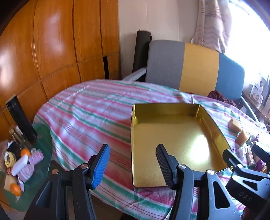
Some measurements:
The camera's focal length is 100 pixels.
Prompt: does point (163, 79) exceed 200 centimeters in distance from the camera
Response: no

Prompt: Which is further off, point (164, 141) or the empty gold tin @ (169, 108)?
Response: the empty gold tin @ (169, 108)

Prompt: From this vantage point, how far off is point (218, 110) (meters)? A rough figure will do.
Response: 0.40 meters

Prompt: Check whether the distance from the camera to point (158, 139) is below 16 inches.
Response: yes

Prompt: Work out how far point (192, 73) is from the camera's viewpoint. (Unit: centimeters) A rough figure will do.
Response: 81 centimeters

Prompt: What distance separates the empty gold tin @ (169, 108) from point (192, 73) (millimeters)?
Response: 737 millimeters

